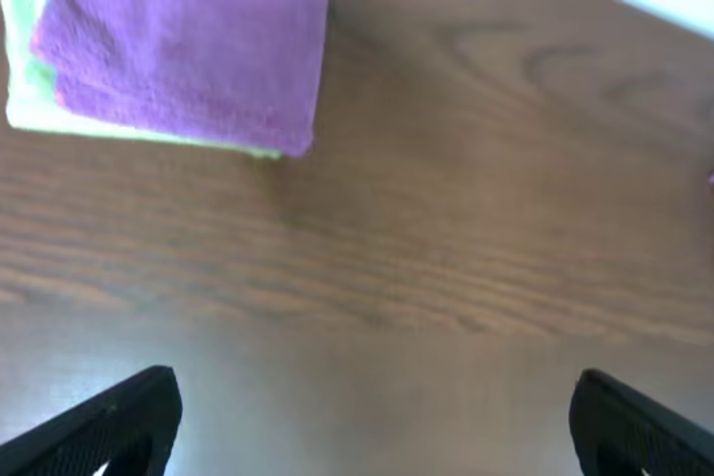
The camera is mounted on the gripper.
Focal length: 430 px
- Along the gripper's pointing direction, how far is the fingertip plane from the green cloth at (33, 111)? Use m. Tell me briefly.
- Estimated 0.174 metres.
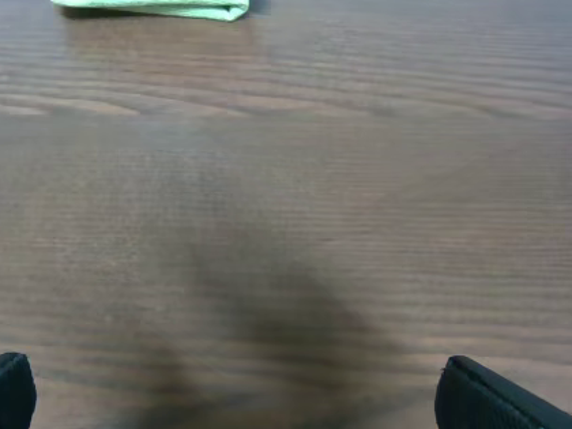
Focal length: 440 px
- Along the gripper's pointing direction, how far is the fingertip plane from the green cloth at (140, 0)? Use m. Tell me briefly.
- Estimated 0.311 metres.
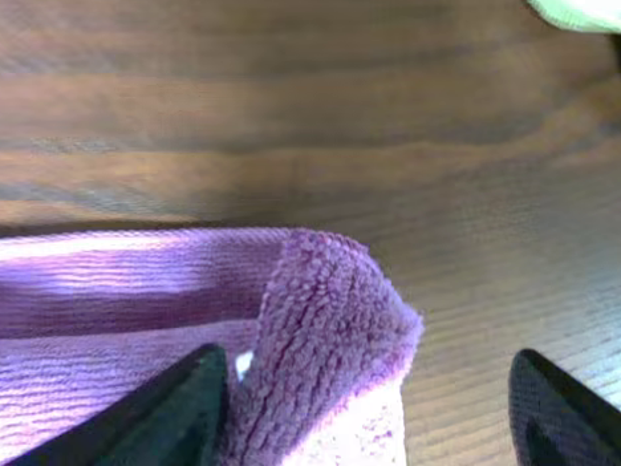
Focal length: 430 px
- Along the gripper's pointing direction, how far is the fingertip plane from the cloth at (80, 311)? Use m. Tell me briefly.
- Estimated 0.034 metres.
